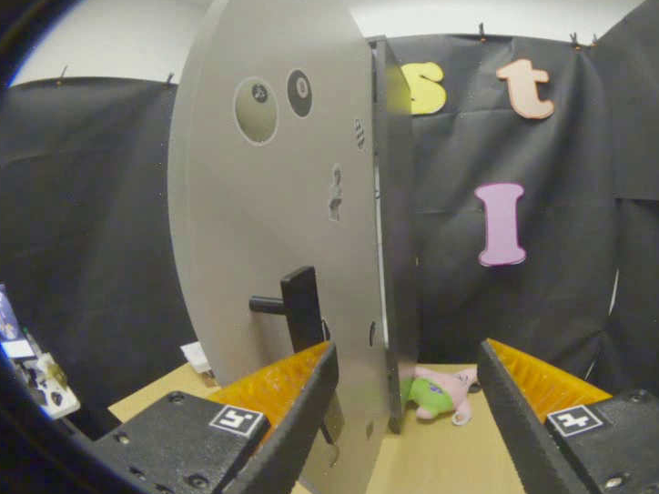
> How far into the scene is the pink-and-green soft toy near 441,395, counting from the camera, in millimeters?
585 millimeters
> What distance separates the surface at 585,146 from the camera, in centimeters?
62.7 centimeters
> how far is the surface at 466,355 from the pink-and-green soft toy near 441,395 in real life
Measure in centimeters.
40.9 centimeters
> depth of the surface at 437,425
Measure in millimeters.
573 millimeters
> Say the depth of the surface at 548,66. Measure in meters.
0.615 meters
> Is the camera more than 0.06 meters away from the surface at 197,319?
yes
